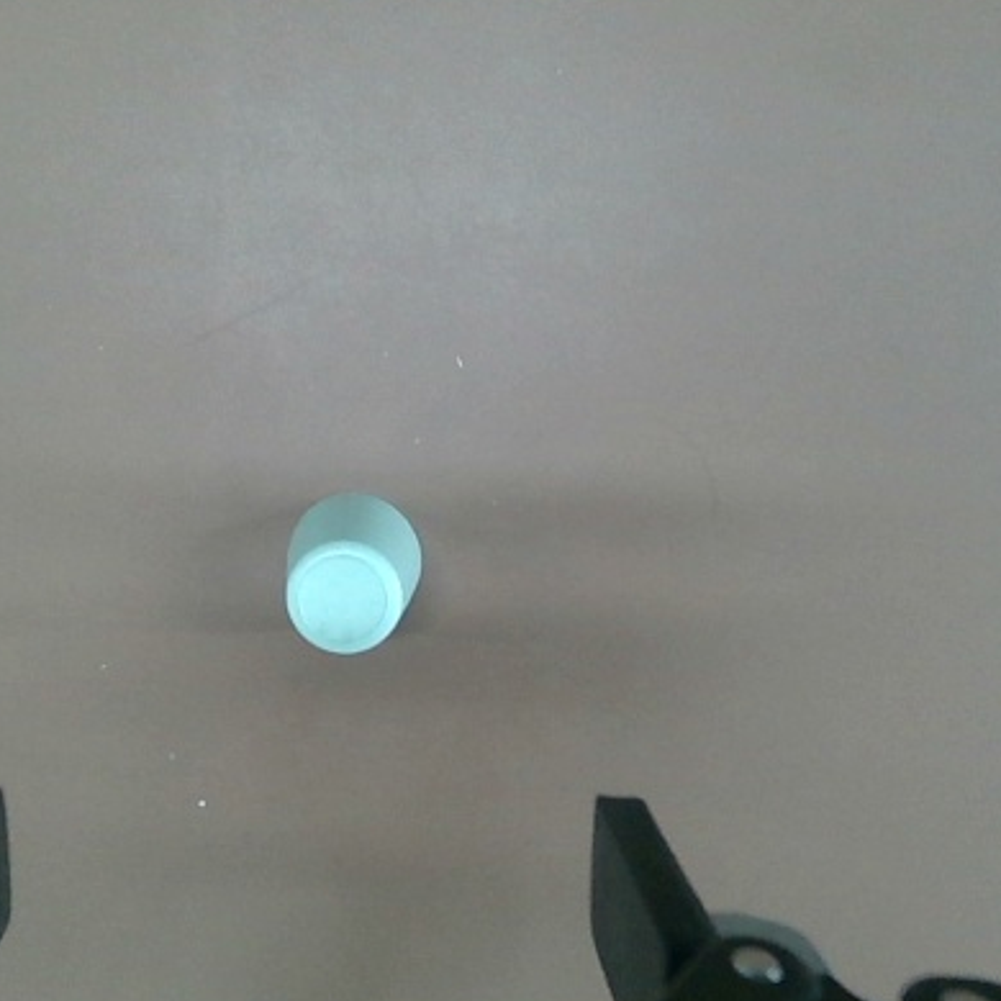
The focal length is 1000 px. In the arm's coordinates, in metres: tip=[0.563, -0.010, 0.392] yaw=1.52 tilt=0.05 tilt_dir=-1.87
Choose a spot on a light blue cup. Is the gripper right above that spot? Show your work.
Light blue cup: at (355, 550)
Where the gripper would land: (384, 492)
Error right in the picture ≈ -0.012 m
Error up in the picture ≈ -0.017 m
Picture right, in the arm's axes = (cos(yaw), sin(yaw)) = (cos(1.52), sin(1.52)) = (0.051, 0.999)
Picture up, in the arm's axes = (-sin(yaw), cos(yaw)) = (-0.999, 0.051)
Move = error right × picture right + error up × picture up = -0.012 × (0.051, 0.999) + (-0.017) × (-0.999, 0.051) = (0.016, -0.013) m
New position = tip + move = (0.563, -0.010) + (0.016, -0.013) = (0.579, -0.023) m
Distance to move = √(0.016² + (-0.013)²) = 0.021 m
Lined up (within 0.02 m)? 0.021 ≥ 0.02, so no
